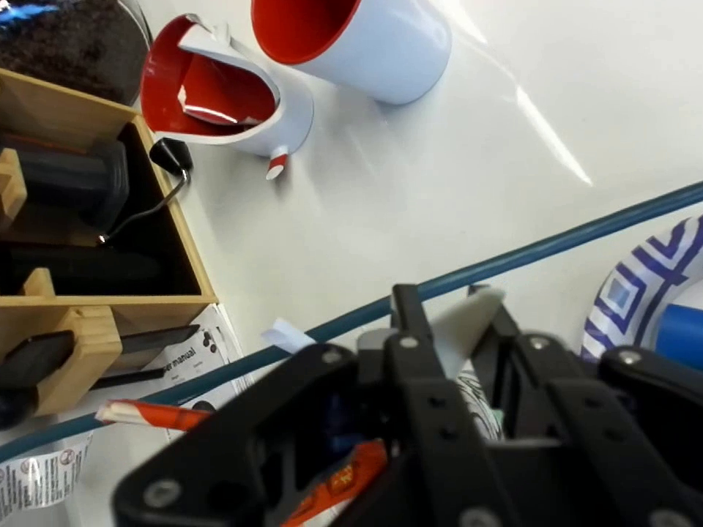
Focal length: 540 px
Guess how far the patterned bowl at 624,293 is from the lens. about 268 mm
What depth would a depth sensor at the camera report for the surface at 148,313? about 446 mm
Depth check: is the surface at 50,130 in front of the surface at 302,121 from the camera's point of view? no
For my depth test, please say which of the surface at 6,412 and the surface at 584,312 is the farther object. the surface at 6,412
Depth of the surface at 512,94 from the viewer? about 341 mm
